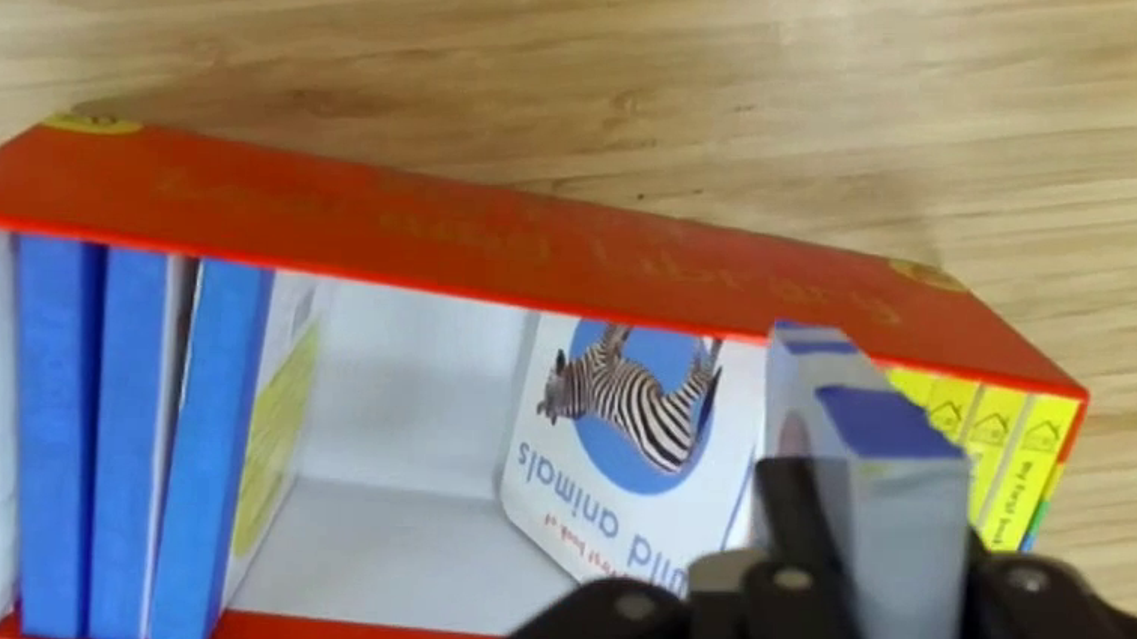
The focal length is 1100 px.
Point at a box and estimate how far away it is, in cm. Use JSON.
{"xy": [474, 245], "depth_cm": 26.2}
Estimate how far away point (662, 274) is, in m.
0.27
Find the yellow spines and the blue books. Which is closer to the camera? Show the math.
Yellow spines: at (1033, 456), depth ≈ 27.3 cm
Blue books: at (60, 453), depth ≈ 24.5 cm
Depths: 24.5 < 27.3
Closer to the camera: blue books
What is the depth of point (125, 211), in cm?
23.4
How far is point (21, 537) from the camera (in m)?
0.25
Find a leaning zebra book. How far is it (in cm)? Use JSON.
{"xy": [632, 453], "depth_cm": 31.1}
